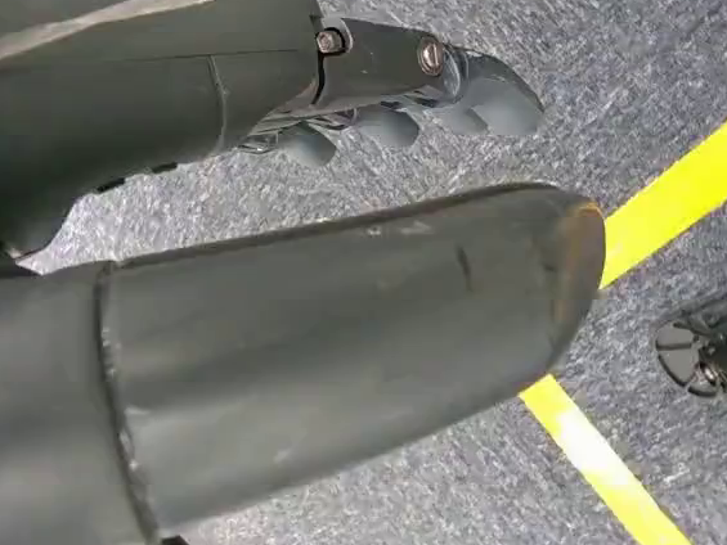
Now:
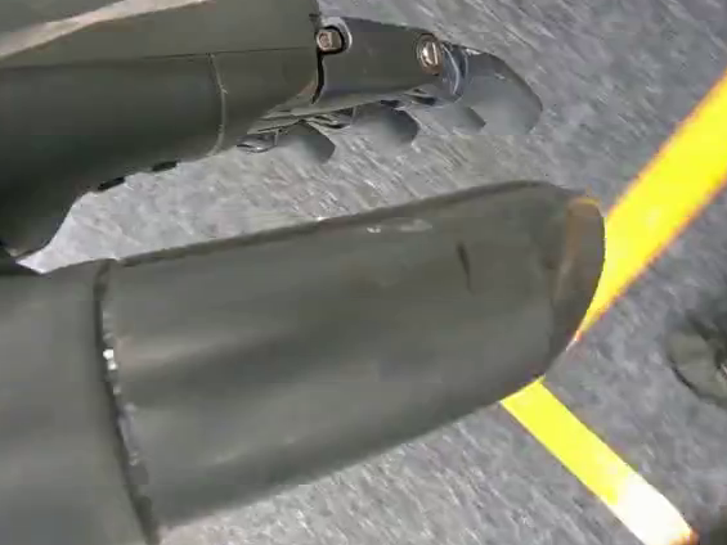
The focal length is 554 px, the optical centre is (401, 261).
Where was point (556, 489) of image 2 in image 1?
[529, 443]
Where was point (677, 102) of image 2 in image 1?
[713, 100]
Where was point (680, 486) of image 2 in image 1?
[644, 458]
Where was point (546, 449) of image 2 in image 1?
[525, 407]
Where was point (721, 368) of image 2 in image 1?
[702, 365]
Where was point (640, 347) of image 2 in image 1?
[631, 330]
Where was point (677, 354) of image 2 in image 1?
[663, 341]
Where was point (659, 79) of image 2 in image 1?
[700, 73]
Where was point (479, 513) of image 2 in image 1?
[454, 453]
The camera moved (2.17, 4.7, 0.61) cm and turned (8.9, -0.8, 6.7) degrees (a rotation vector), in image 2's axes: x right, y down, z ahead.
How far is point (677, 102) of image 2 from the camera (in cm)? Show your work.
In image 1: (713, 100)
Lens distortion: small
With the camera's turn undone = (713, 100) rotated by (-8.9, 0.8, -6.7) degrees = (696, 155)
Shift in y = 155 - 102 = 53 px
Pixels from centre = 155 - 261 = -106 px
Depth = (focal length · move down - pixels from centre · move ahead) / shift = (554 · 4.7 - (-106) · 0.61) / 53 = (2603.8 - (-64.66)) / 53 = 2668.46 / 53 = 50.3 cm
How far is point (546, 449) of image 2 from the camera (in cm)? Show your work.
In image 1: (525, 407)
Lens distortion: small
With the camera's turn undone = (525, 407) rotated by (-8.9, 0.8, -6.7) degrees = (562, 487)
Shift in y = 487 - 449 = 38 px
Pixels from centre = 487 - 261 = 226 px
Depth = (focal length · move down - pixels from centre · move ahead) / shift = (554 · 4.7 - 226 · 0.61) / 38 = (2603.8 - 137.86) / 38 = 2465.94 / 38 = 64.9 cm
